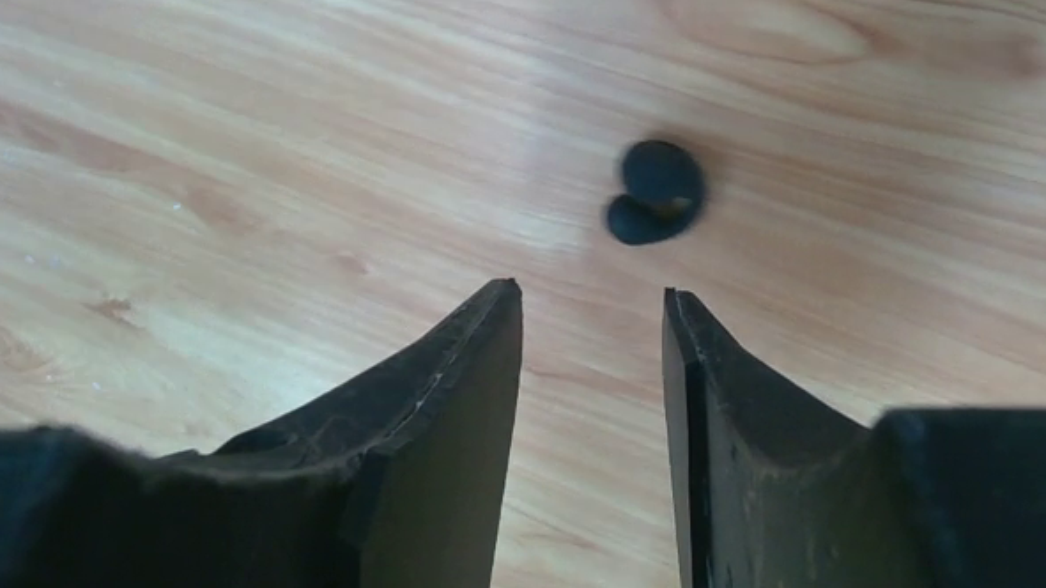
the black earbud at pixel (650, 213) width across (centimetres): 1.9
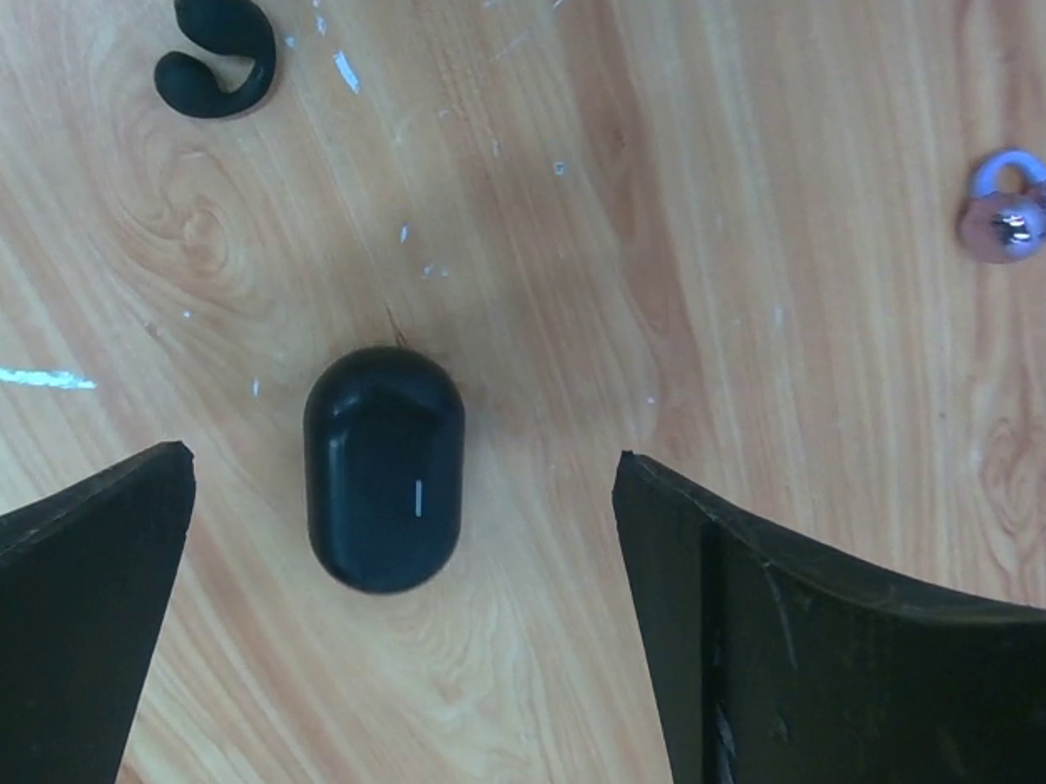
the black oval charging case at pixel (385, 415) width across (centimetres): 3.8
